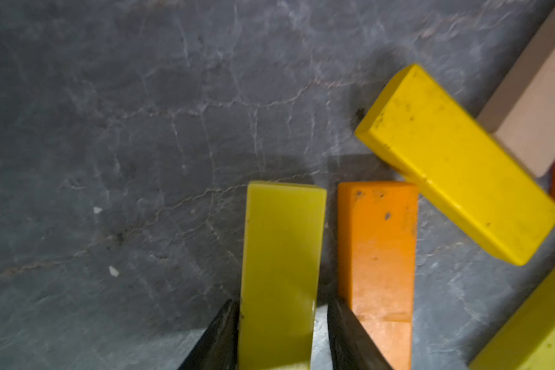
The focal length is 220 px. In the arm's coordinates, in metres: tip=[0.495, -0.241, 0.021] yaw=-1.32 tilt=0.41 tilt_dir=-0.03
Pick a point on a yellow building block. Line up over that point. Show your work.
Yellow building block: at (288, 341)
Spot straight below the gripper: (284, 311)
Offset right in the image ≈ -0.001 m
Offset up in the image ≈ -0.003 m
Image right, in the arm's axes = (cos(yaw), sin(yaw)) = (cos(-1.32), sin(-1.32)) = (0.248, -0.969)
Image up, in the arm's axes = (-sin(yaw), cos(yaw)) = (0.969, 0.248)
Move = offset right × image right + offset up × image up = -0.001 × (0.248, -0.969) + (-0.003) × (0.969, 0.248) = (-0.003, 0.000) m
Target = tip + move = (0.495, -0.241) + (-0.003, 0.000) = (0.492, -0.241) m
Length of the move = √((-0.003)² + 0.000²) = 0.003 m
Already lined up (within 0.02 m)? 0.003 < 0.02, so yes
